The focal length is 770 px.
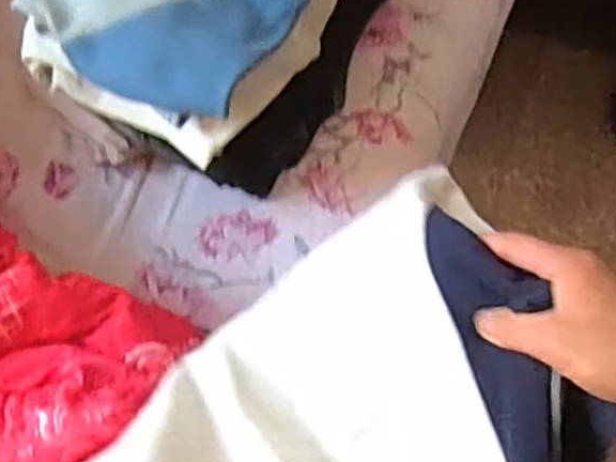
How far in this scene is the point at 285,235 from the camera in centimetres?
80.1

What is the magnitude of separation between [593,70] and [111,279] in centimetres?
91.6

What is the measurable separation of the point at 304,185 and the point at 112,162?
0.20 metres

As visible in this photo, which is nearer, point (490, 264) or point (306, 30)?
point (490, 264)

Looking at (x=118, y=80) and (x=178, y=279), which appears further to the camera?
(x=178, y=279)

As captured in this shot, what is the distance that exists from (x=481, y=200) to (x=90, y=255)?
27.81 inches

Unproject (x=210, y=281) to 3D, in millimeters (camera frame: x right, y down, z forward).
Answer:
(-101, 50, 785)

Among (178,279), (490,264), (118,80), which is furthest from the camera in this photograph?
(178,279)

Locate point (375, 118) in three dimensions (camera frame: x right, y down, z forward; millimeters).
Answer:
(73, -124, 838)

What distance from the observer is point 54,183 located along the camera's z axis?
2.615 ft

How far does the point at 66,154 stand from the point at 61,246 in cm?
10.1

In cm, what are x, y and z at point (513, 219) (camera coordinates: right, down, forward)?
(33.3, -2.2, 128.6)

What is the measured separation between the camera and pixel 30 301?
64.9cm

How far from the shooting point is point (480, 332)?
0.45 meters

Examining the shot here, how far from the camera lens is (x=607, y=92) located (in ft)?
4.32

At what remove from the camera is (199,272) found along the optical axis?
787mm

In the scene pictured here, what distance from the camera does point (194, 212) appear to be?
799 millimetres

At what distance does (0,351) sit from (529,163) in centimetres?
101.2

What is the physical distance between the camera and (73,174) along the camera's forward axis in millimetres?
801

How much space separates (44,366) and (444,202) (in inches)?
14.17

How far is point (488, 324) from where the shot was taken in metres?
0.44

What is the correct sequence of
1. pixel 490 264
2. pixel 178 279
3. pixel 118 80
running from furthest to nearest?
pixel 178 279
pixel 118 80
pixel 490 264
